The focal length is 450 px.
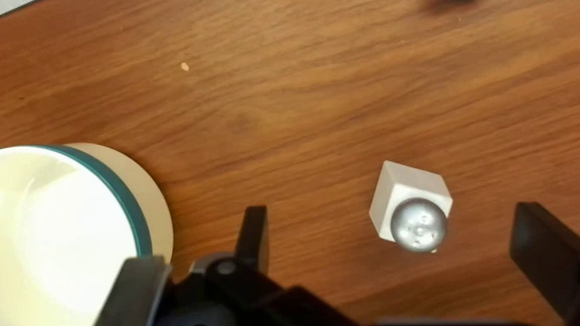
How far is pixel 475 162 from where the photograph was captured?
27.1 cm

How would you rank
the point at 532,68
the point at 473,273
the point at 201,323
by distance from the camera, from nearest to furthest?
the point at 201,323 → the point at 532,68 → the point at 473,273

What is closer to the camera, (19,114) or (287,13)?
(287,13)

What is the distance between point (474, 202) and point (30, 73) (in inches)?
12.02

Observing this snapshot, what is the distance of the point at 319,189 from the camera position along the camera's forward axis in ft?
0.95

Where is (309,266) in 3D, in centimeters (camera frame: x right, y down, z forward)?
(1.4, 7.0, 29.9)

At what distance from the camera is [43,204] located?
0.32 meters

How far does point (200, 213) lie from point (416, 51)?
0.573 feet

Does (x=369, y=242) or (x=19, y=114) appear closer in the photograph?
(x=369, y=242)

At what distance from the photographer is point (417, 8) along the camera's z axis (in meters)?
0.27

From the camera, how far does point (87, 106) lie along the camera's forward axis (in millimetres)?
312

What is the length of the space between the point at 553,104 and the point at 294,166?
160 mm

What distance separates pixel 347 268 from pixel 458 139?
4.29 inches

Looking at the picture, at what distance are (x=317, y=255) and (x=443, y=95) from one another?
13.0cm

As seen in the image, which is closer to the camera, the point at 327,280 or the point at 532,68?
the point at 532,68

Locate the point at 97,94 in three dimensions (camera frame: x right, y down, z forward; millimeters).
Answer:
(-128, -46, 309)

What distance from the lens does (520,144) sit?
265 mm

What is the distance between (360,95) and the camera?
27.8 cm

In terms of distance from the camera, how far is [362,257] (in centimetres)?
29.2

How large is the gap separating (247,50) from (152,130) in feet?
0.27

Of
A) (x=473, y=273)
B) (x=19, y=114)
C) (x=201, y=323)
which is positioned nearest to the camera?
(x=201, y=323)

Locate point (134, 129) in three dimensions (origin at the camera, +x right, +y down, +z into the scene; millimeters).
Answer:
(-104, -22, 308)

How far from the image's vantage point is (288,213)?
29.7 cm
